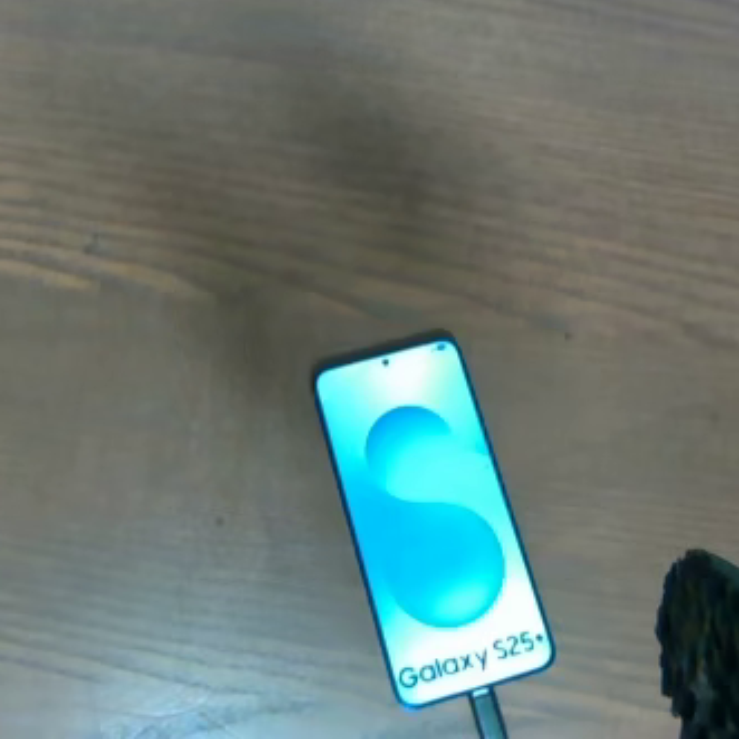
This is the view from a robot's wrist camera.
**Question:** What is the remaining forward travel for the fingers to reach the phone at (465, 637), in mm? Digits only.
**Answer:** 160

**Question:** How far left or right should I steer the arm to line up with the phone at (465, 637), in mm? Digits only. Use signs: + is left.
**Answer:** -65

